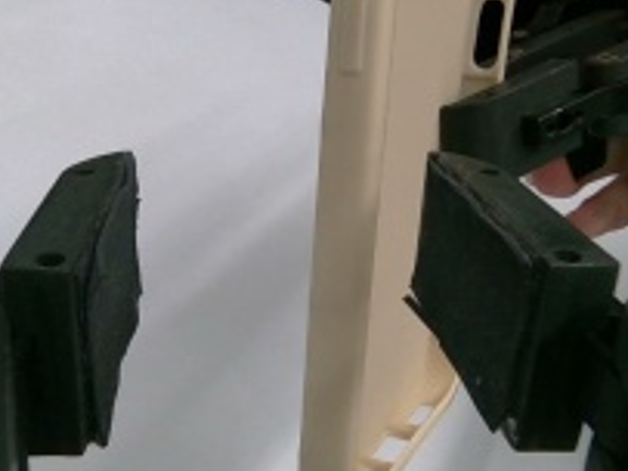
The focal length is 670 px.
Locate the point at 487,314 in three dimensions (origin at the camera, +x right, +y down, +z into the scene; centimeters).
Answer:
(2.2, 1.0, 9.1)

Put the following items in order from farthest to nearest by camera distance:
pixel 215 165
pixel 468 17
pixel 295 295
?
pixel 215 165 > pixel 295 295 > pixel 468 17

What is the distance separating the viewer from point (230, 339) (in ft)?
0.92

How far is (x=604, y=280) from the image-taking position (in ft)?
0.27

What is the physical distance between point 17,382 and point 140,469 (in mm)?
174

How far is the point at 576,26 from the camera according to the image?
0.705 ft

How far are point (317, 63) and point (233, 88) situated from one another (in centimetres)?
8.8

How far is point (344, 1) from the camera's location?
0.350 feet

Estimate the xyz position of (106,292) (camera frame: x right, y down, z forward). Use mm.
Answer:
(-27, 7, 84)

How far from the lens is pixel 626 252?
43.7 cm

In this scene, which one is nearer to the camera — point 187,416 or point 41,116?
point 187,416

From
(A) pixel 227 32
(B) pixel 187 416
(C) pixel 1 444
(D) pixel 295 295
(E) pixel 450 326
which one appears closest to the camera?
(C) pixel 1 444

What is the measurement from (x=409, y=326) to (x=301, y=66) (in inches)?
12.96

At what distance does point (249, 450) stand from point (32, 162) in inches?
6.70

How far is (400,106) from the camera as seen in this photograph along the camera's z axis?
0.488 feet

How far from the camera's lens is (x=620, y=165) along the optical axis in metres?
0.24

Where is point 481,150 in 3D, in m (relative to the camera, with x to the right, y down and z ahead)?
(0.040, -0.021, 0.167)

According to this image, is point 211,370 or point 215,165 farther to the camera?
point 215,165

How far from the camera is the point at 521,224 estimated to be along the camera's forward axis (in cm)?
8.9

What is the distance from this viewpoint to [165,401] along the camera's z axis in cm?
24.8

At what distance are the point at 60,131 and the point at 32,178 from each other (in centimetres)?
4.0

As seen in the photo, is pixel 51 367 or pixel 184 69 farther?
pixel 184 69

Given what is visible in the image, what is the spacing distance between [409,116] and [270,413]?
0.488 feet
